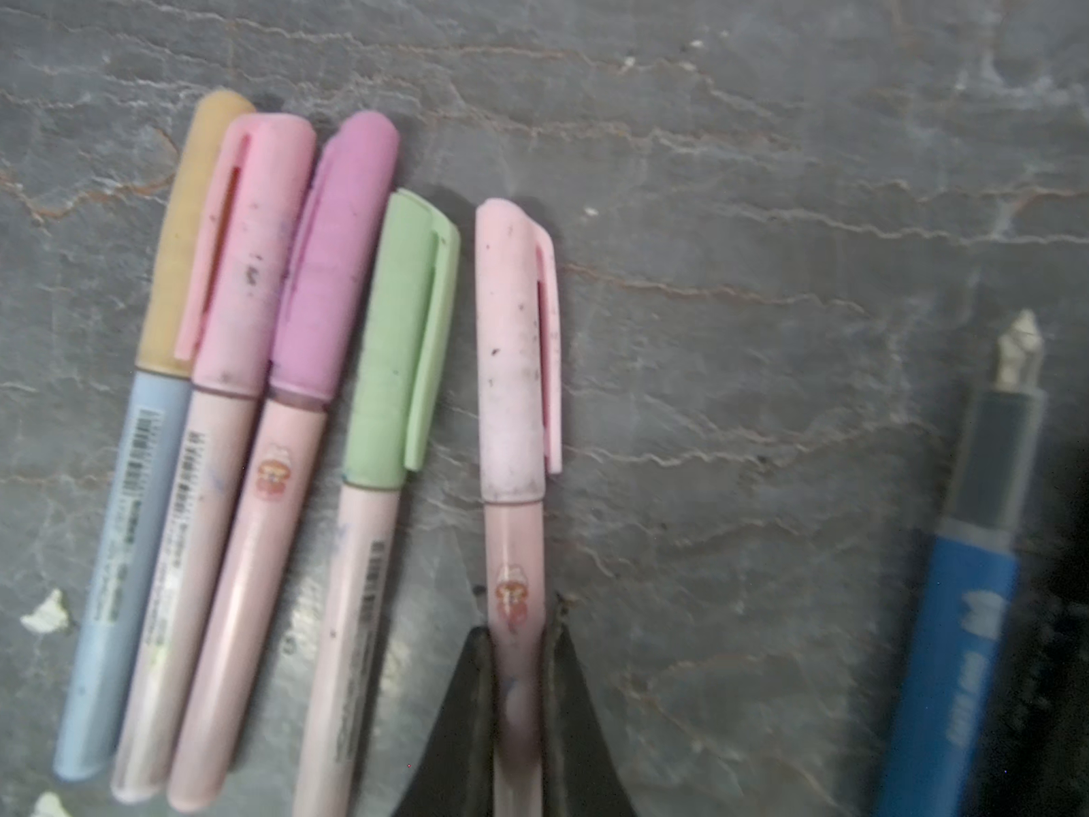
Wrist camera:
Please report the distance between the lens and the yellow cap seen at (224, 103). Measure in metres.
approximately 0.099 m
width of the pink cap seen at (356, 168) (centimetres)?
approximately 1.7 cm
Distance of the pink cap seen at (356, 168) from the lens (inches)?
approximately 3.9 in
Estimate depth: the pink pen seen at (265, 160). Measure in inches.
approximately 3.8 in
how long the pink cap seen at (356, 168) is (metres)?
approximately 0.058 m
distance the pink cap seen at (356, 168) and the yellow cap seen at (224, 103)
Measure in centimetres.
approximately 3.2 cm
